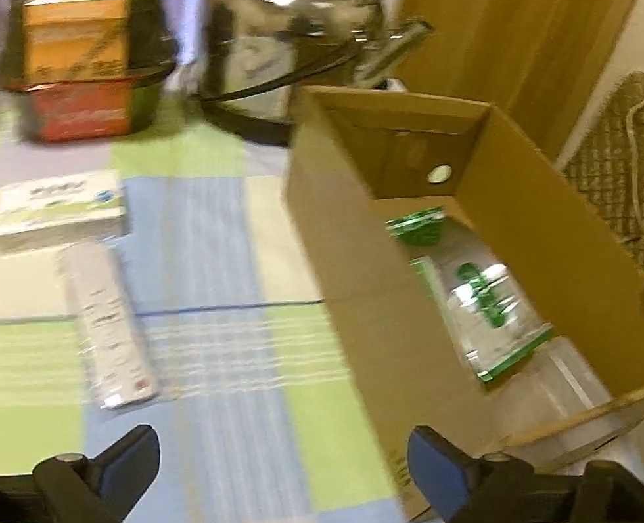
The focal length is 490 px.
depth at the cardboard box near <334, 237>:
37 centimeters
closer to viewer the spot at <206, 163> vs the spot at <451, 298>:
The spot at <451, 298>
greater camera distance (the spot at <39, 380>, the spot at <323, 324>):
The spot at <323, 324>
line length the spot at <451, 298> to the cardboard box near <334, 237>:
10 centimeters
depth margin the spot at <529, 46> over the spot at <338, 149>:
45 centimeters
